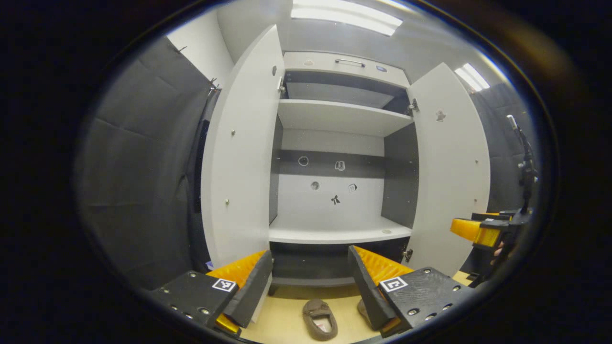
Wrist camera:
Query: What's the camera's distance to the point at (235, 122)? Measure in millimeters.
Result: around 184 mm
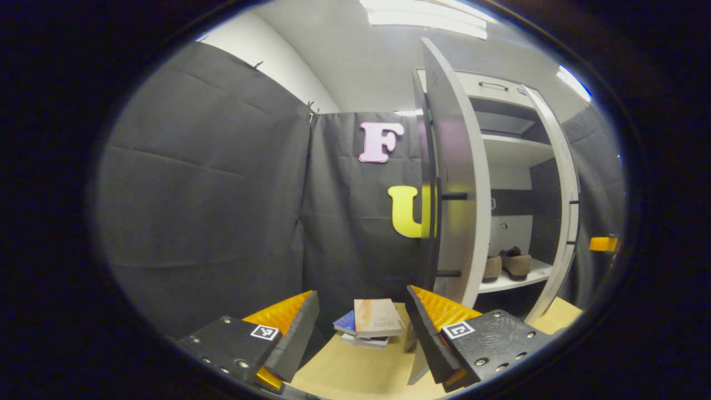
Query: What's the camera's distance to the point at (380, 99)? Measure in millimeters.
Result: around 2506 mm
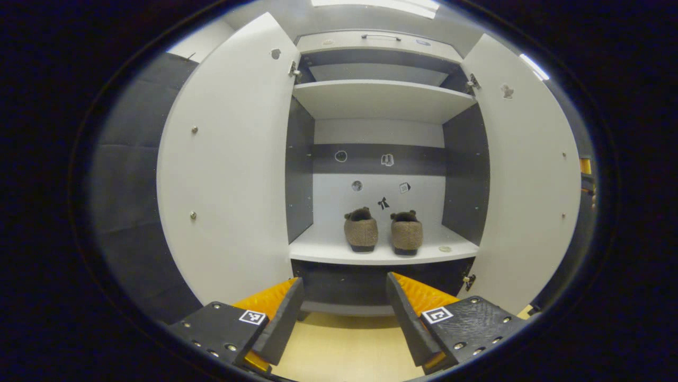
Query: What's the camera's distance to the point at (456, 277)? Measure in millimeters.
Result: around 377 mm
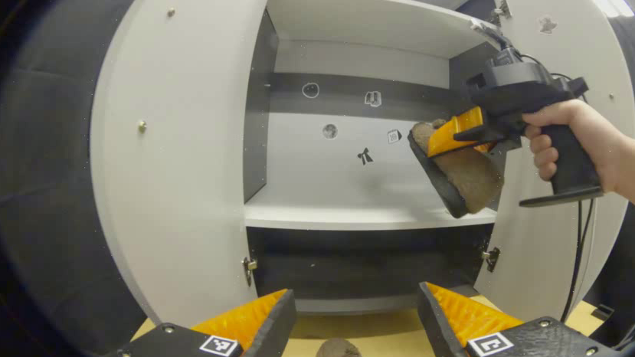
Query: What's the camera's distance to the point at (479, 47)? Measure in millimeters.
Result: around 423 mm
